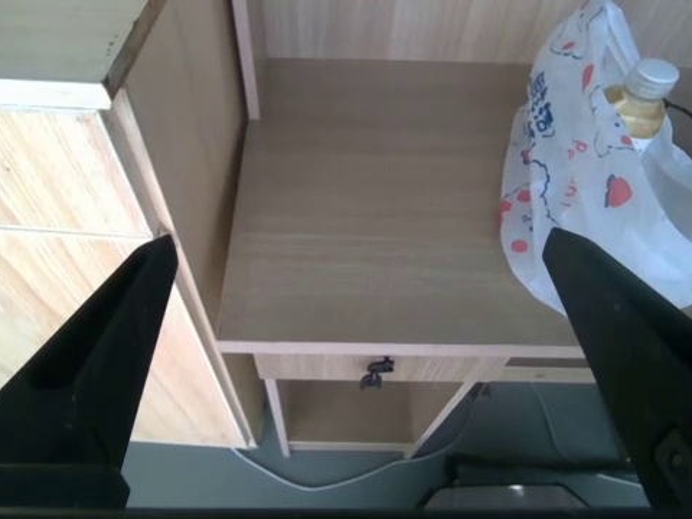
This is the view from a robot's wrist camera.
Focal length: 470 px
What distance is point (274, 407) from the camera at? Approximately 0.75 meters.
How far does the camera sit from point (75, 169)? Around 0.33 meters.
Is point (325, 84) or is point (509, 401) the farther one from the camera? It's point (509, 401).
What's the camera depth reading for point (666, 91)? I'd estimate 0.47 meters.
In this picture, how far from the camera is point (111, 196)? It's about 0.35 meters away.
